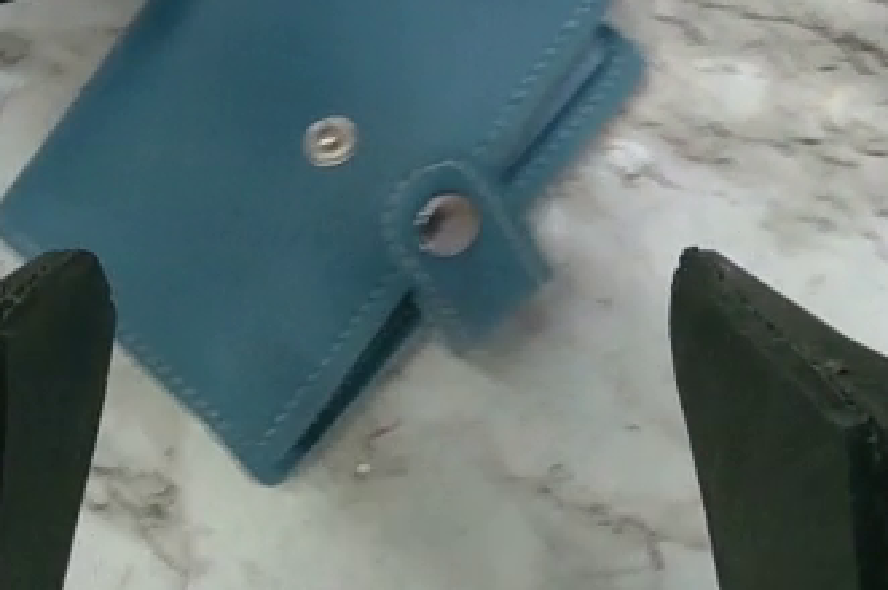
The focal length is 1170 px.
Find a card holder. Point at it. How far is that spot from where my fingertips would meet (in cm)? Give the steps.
Where the fingertips would meet: pixel (383, 278), depth ≈ 14.9 cm
Card holder: pixel (277, 154), depth ≈ 20.6 cm
Forward = object depth − fingertip depth = 20.6 − 14.9 = 5.7 cm
Right of the fingertips ≈ -2.1 cm
Down from the fingertips ≈ -1.5 cm
Distance = √(forward² + right² + down²) = √(5.7² + (-2.1)² + (-1.5)²) = 6.3 cm
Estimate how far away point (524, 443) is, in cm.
20.7
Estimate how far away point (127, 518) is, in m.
0.222
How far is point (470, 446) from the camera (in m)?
0.209
